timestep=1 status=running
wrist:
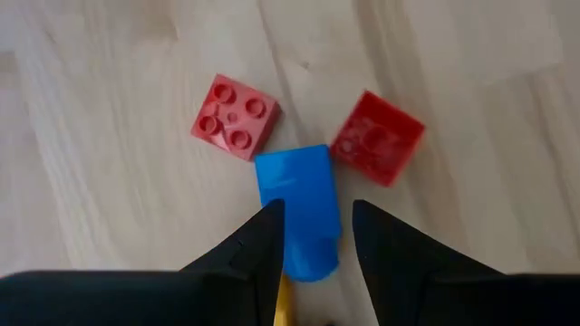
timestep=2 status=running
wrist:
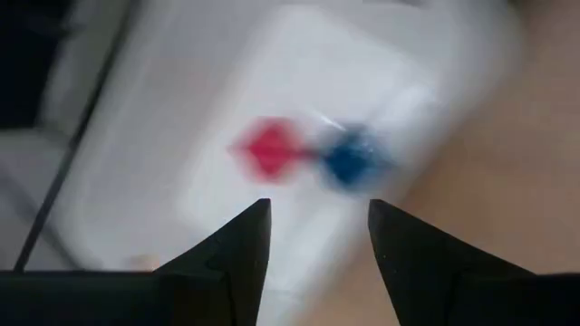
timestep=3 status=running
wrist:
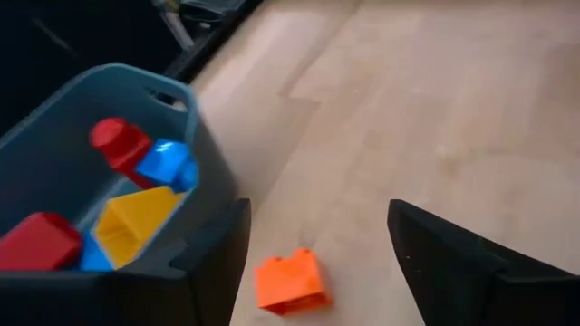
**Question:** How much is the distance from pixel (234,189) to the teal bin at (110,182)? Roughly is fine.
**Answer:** About 12 cm.

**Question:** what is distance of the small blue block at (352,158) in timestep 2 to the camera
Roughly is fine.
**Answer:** It's about 19 cm away.

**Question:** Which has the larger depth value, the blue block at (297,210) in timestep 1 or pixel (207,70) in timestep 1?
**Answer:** Pixel (207,70) in timestep 1 lies farther out.

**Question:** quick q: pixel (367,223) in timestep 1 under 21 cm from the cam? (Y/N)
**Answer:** Y.

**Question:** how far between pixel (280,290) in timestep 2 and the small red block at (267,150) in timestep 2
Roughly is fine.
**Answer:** They're about 10 cm apart.

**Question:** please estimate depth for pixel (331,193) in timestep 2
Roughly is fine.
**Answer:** Somewhere near 20 cm.

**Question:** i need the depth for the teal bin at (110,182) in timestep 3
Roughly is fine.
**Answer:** It's roughly 25 cm from the lens.

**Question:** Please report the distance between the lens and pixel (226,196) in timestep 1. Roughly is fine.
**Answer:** Looks like 16 cm.

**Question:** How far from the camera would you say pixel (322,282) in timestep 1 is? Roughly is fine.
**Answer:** About 15 cm from the camera.

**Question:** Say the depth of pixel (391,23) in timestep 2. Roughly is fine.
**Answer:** Looks like 18 cm.

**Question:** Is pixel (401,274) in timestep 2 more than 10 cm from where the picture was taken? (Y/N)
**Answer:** N.

